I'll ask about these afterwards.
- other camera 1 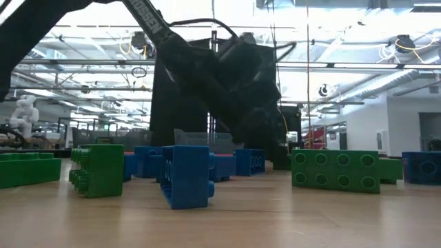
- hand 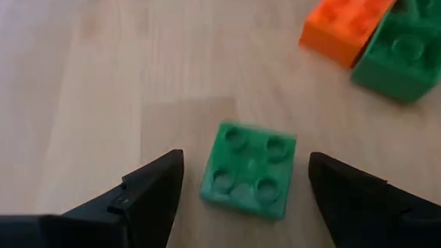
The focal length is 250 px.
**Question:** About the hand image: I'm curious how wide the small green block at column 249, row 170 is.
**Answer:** 3.4 cm

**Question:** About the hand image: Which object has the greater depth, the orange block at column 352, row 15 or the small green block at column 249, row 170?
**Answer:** the orange block

